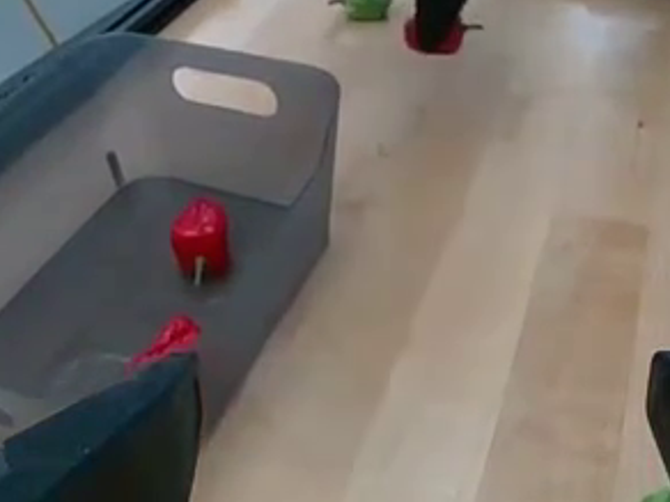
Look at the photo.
### Say the red pepper located at [203, 225] is blown rightward. Does it drift toward the middle or the edge of the image?
the middle

### If you covered the left half of this photo with your hand, would most of the red pepper located at [203, 225] still be visible?
no

